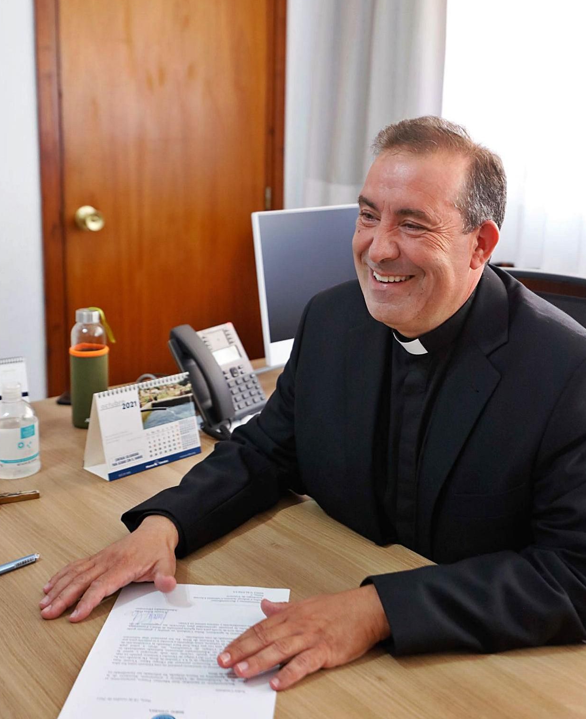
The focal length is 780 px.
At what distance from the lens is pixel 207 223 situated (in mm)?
2930

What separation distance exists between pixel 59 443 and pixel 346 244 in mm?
975

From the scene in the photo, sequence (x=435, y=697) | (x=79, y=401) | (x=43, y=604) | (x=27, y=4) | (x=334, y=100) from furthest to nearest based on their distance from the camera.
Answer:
1. (x=334, y=100)
2. (x=27, y=4)
3. (x=79, y=401)
4. (x=43, y=604)
5. (x=435, y=697)

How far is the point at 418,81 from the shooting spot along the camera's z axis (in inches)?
98.5

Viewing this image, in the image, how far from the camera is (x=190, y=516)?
122 cm

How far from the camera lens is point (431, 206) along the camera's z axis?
3.94 feet

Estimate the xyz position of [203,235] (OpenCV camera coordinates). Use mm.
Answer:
(-334, -462, 2930)

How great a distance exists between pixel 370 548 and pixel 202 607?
291mm

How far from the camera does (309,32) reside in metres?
2.96

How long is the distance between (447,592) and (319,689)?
21 cm

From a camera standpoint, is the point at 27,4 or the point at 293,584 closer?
the point at 293,584

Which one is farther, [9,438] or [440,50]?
[440,50]

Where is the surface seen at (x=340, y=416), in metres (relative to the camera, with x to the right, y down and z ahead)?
(0.08, 0.10, 1.37)

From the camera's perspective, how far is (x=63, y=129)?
2497mm

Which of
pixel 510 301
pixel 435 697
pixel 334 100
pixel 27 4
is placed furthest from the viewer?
pixel 334 100

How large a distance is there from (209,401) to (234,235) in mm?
1343

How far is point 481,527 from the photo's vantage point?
1.23m

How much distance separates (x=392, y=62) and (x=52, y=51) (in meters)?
1.09

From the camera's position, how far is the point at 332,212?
2.15 metres

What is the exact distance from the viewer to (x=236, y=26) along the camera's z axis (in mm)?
2839

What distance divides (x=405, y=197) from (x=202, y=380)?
0.77 metres

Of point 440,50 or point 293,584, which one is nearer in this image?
point 293,584

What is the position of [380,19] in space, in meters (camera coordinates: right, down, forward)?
(0.29, -1.13, 2.60)
